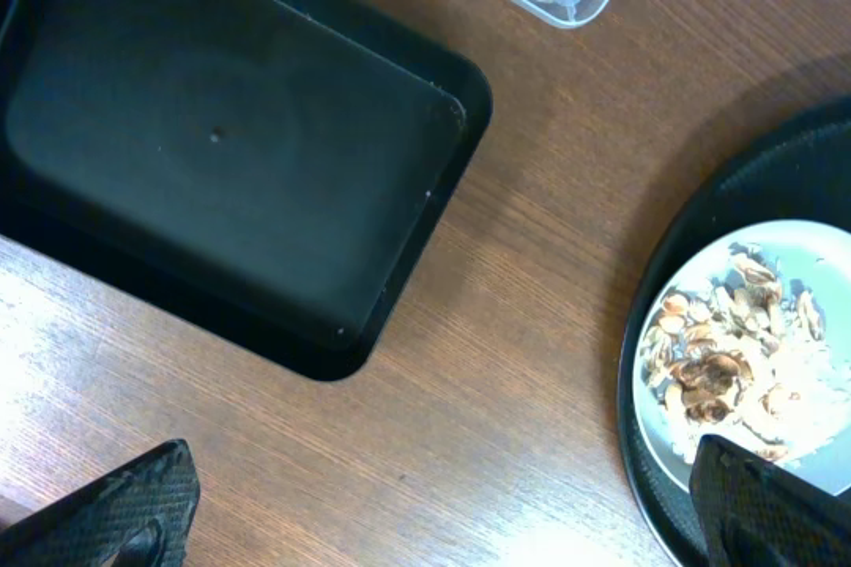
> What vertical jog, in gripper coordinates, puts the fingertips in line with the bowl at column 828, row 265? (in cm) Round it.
6 down
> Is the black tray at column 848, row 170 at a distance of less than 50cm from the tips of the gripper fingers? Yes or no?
yes
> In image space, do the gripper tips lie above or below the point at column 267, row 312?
below
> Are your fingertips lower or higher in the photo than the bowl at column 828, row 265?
lower
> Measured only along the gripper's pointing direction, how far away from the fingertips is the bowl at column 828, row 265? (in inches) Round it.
9
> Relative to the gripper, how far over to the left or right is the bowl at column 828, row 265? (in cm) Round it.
24 right
